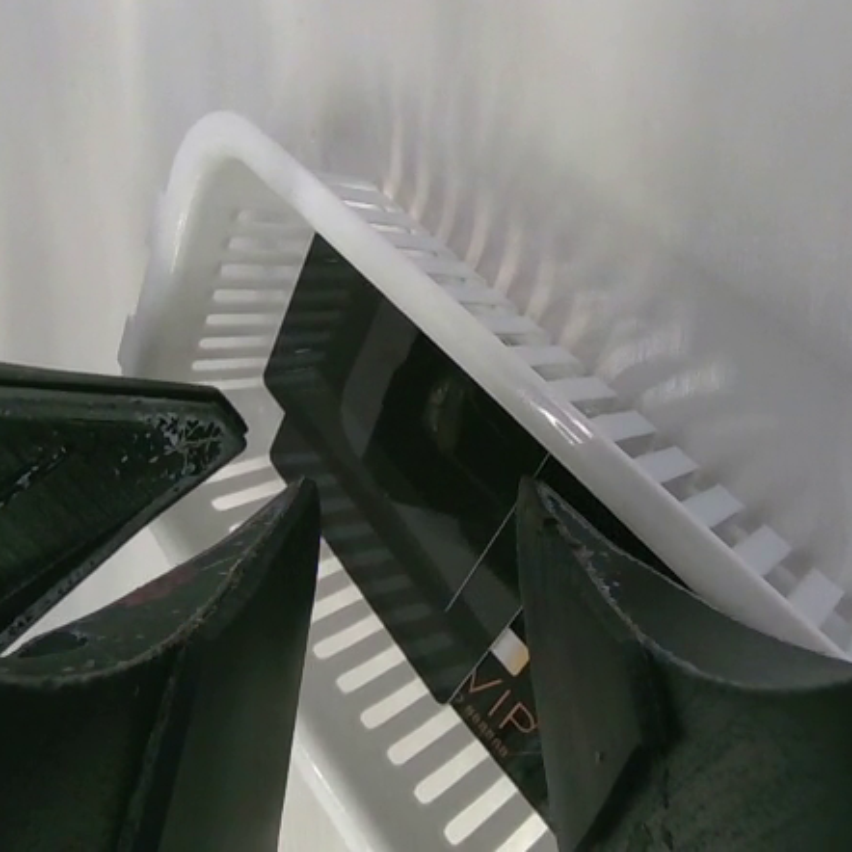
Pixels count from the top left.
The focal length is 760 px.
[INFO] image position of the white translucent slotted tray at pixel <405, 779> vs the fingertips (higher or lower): lower
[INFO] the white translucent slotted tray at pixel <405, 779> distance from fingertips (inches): 2.5
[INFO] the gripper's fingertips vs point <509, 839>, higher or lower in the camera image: higher
